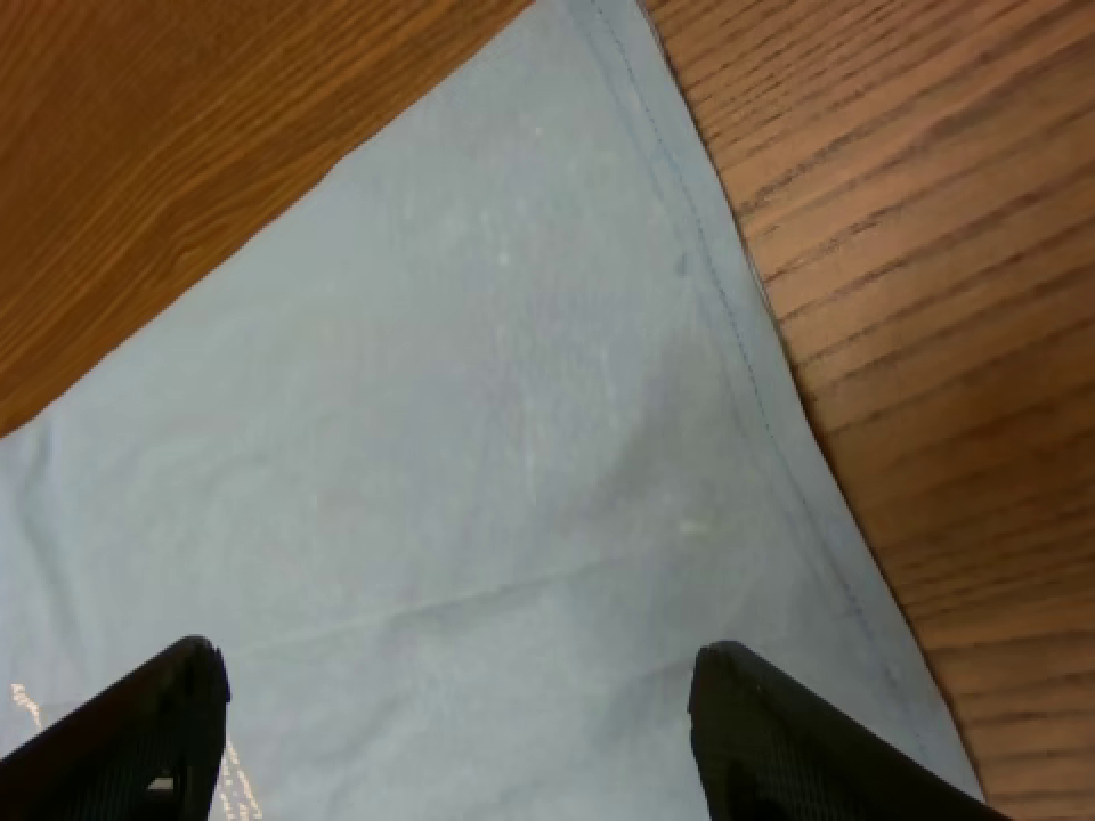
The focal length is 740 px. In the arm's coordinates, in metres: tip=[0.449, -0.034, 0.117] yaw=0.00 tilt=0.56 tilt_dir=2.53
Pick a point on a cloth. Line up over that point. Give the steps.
Cloth: pixel (434, 468)
Spot straight below the gripper: (665, 488)
Error right in the picture ≈ -0.074 m
Error up in the picture ≈ -0.002 m
Picture right, in the arm's axes = (cos(yaw), sin(yaw)) = (cos(0.00), sin(0.00)) = (1.000, 0.000)
Picture up, in the arm's axes = (-sin(yaw), cos(yaw)) = (0.000, 1.000)
Move = error right × picture right + error up × picture up = -0.074 × (1.000, 0.000) + (-0.002) × (0.000, 1.000) = (-0.074, -0.002) m
Goal = tip + move = (0.449, -0.034) + (-0.074, -0.002) = (0.375, -0.036) m
Distance to move = √((-0.074)² + (-0.002)²) = 0.074 m
Lined up before moving (within 0.02 m)? 0.074 ≥ 0.02, so no
